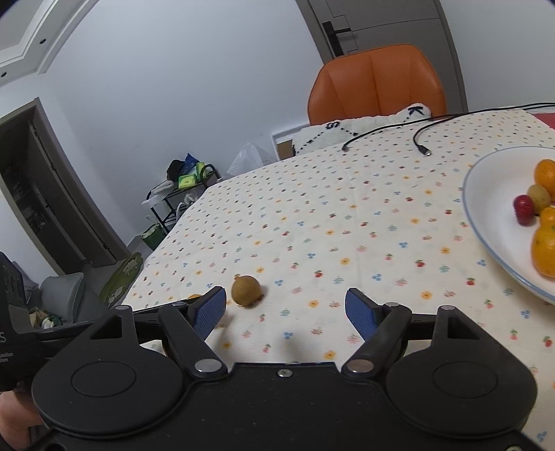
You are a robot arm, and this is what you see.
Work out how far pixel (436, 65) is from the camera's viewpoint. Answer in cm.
About 118.5 cm.
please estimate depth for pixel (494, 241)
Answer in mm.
About 149 mm from the camera.
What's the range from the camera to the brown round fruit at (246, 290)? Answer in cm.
Depth: 22.3 cm.
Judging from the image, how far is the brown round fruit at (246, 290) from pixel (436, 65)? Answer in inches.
~68.9 in
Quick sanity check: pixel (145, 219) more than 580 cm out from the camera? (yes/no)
no
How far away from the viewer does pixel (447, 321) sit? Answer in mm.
Maybe 73 mm.
